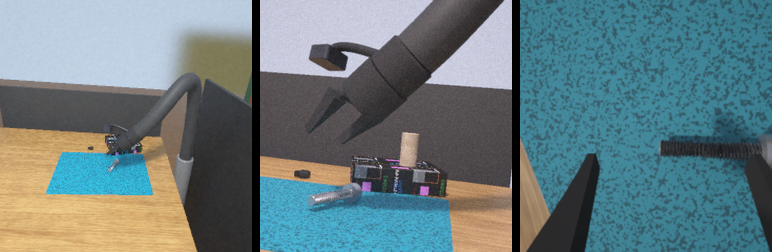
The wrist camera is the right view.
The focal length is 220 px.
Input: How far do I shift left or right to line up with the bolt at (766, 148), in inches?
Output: 3.0 inches to the right
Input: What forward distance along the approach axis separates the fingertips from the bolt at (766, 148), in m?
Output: approximately 0.043 meters
